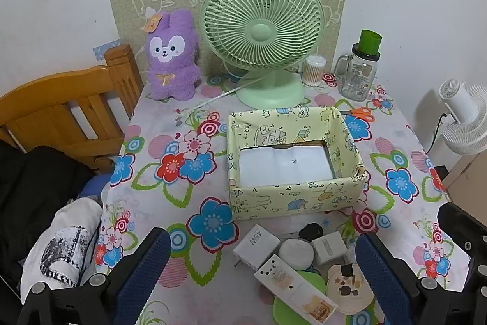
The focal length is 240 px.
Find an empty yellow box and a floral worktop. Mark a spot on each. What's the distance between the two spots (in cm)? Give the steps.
Empty yellow box: at (291, 199), depth ≈ 33.2 cm
Floral worktop: at (190, 312), depth ≈ 28.6 cm
Difference across the image ≈ 21.9 cm
Depth difference = 33.2 − 28.6 = 4.6 cm
Straight-line distance = √(difference across the image² + depth difference²) = √(21.9² + 4.6²) = 22.4 cm
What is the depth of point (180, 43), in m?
0.47
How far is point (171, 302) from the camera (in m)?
0.29
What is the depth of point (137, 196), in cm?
39.9
